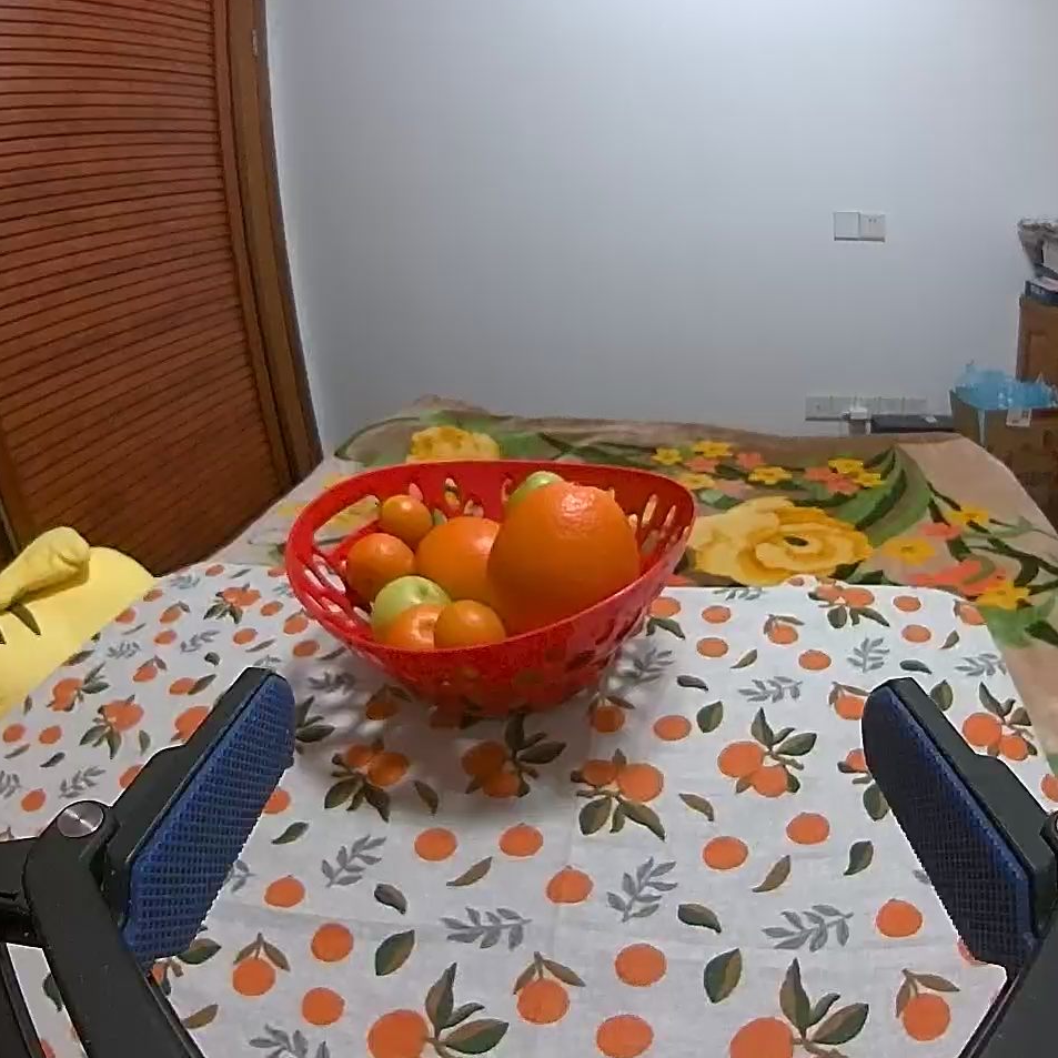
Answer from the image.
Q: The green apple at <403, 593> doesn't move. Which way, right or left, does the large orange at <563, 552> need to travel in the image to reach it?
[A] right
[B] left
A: [B]
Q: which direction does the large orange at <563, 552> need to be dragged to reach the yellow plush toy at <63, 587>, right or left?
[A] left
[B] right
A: [A]
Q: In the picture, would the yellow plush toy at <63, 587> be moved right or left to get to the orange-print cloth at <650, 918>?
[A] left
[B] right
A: [B]
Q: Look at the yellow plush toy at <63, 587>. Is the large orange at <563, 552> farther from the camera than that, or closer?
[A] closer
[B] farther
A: [A]
